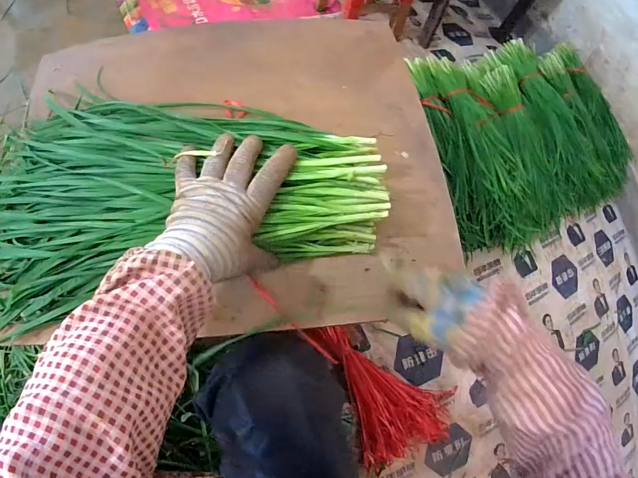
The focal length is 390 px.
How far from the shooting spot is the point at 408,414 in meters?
0.730

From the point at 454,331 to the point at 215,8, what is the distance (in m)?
1.202

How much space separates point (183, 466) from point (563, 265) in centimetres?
112.8

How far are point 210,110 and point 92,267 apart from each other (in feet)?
0.806

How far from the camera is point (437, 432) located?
73.8 cm

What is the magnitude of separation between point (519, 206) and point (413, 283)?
65.3cm

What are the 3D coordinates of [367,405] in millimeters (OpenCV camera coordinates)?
(109, 334, 730)

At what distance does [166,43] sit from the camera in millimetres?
500

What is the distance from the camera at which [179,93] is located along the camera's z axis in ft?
1.596

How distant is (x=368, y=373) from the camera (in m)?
0.752

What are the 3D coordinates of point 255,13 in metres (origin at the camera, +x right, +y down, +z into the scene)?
(-0.166, -0.725, 1.063)

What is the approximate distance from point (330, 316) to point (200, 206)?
0.604 feet

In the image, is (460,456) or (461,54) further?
(461,54)

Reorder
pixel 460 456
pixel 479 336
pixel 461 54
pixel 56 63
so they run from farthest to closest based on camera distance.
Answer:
pixel 461 54
pixel 460 456
pixel 56 63
pixel 479 336

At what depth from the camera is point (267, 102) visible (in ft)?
1.648

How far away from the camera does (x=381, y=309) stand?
39.8 cm

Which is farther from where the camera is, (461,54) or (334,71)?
(461,54)

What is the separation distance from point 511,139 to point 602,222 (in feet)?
1.775

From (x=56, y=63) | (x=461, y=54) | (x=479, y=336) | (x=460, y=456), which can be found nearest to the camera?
(x=479, y=336)

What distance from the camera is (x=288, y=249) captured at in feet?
1.351

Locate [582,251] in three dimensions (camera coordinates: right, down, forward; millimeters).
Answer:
(868, 13, 1034)

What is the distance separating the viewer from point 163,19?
101.0cm
